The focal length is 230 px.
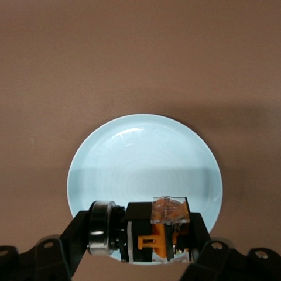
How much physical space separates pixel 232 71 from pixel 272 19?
0.236 ft

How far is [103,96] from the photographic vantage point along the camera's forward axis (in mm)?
279

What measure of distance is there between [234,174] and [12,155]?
0.927 ft

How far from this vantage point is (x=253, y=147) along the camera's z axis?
10.50 inches

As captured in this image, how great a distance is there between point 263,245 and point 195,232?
21.4cm

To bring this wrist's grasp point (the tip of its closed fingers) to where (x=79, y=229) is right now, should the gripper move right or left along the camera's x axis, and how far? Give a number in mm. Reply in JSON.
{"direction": "left", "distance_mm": 35}

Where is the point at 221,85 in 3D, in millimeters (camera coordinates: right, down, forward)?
(95, -66, 264)

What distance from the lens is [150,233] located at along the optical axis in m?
0.133

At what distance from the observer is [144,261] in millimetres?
136

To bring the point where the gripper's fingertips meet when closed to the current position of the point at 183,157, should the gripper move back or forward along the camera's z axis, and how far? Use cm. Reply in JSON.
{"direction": "forward", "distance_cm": 10.4}

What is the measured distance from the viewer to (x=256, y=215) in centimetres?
27.5

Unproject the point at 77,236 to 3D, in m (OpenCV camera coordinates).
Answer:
(-0.036, 0.055, 0.132)

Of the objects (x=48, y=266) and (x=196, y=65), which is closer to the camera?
(x=48, y=266)

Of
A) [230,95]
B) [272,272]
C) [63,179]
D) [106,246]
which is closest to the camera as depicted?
[272,272]

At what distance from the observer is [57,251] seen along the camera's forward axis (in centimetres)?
10.8

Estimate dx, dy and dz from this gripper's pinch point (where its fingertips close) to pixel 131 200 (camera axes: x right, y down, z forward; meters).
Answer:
(-0.010, 0.011, 0.118)

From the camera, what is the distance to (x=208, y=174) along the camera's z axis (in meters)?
0.264

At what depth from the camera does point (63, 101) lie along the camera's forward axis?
28.5 cm

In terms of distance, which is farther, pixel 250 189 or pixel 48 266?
pixel 250 189

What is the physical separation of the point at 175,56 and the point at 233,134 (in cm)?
11.7

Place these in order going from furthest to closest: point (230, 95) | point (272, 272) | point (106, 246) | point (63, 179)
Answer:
point (63, 179)
point (230, 95)
point (106, 246)
point (272, 272)

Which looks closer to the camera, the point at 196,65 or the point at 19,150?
the point at 196,65

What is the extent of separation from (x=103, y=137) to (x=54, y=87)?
3.45 inches

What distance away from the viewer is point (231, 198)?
0.276 meters

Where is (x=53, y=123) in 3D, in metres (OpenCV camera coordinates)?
(-0.108, -0.021, 0.289)

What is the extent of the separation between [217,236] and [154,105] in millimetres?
185

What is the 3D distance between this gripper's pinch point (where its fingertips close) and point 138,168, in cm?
11.7
